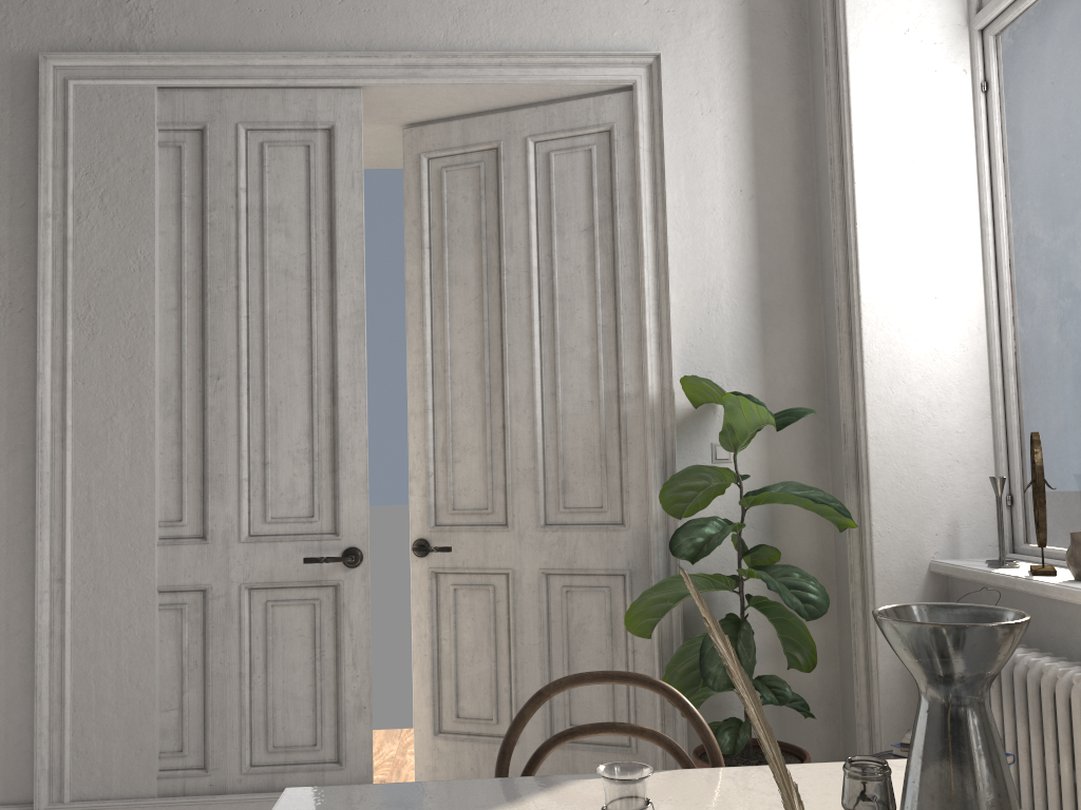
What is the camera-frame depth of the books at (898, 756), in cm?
232.4
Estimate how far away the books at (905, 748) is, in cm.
231.5
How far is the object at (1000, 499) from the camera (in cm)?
312.6
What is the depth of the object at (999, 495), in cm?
300.6
